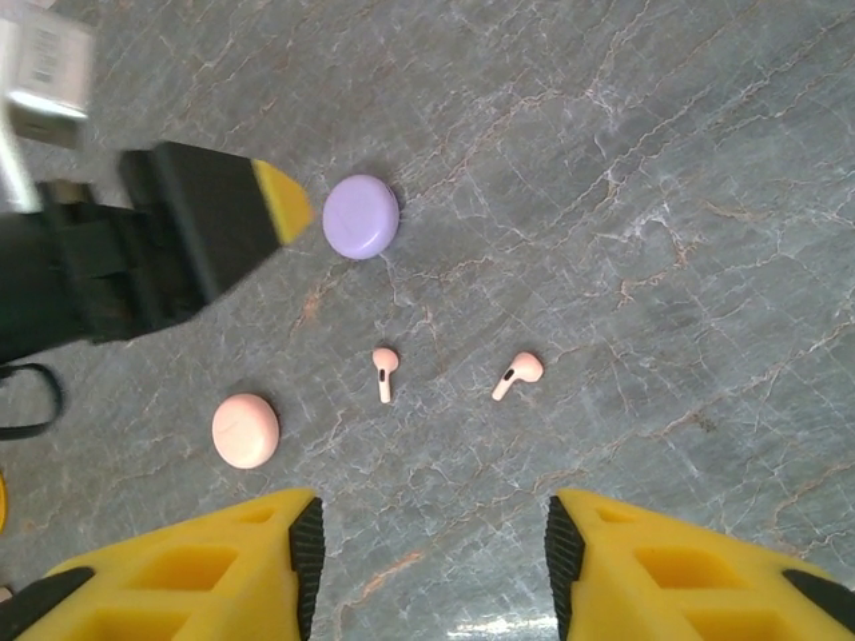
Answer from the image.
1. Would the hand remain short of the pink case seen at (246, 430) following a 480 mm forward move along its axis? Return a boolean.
False
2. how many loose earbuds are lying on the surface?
there are two loose earbuds.
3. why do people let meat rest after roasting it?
resting lets the juices settle back through the meat so less runs out when you cut it.
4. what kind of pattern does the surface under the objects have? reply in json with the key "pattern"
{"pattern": "marble-like veins"}
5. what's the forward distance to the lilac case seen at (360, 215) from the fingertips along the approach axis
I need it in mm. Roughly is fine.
228
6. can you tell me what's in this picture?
a gray veined surface with two pink earbuds, a purple rounded case and a pink rounded case on it, with yellow and black gripper fingers at the bottom and another black and yellow gripper-like device reaching in from the left.
